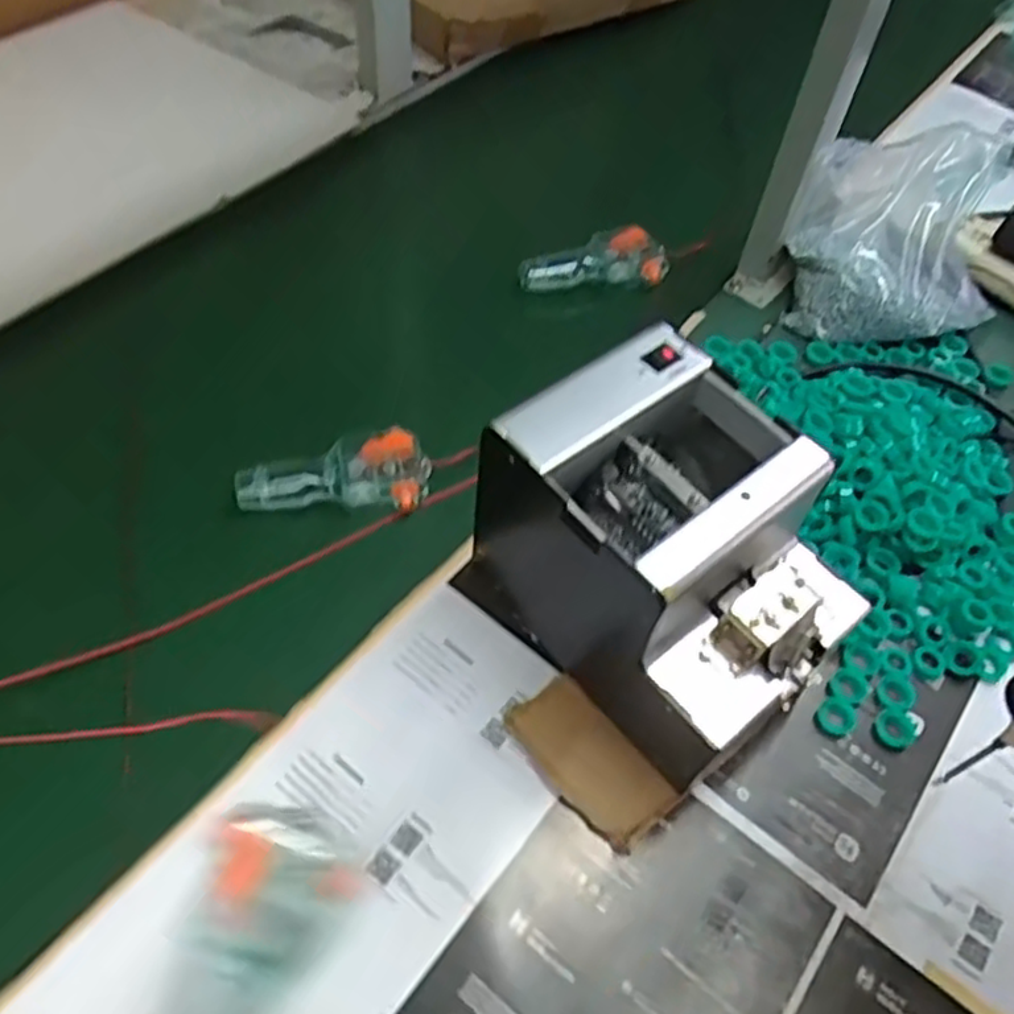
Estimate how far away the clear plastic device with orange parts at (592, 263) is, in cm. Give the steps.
Edges: (518, 267), (668, 257)
Actual span: about 12.6 cm
Span in pixels = sqrt((668 - 518)^2 + (267 - 257)^2) = 150 px
Focal length: about 830 px
Depth = focal length * actual span / span in pixels = 830 * 12.6 / 150 = 69.7 cm
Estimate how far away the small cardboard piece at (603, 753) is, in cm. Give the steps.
Edges: (526, 700), (648, 831)
Actual span: about 10.0 cm
Span in pixels = sqrt((648 - 526)^2 + (831 - 700)^2) = 179 px
Depth = focal length * actual span / span in pixels = 830 * 10.0 / 179 = 46.4 cm
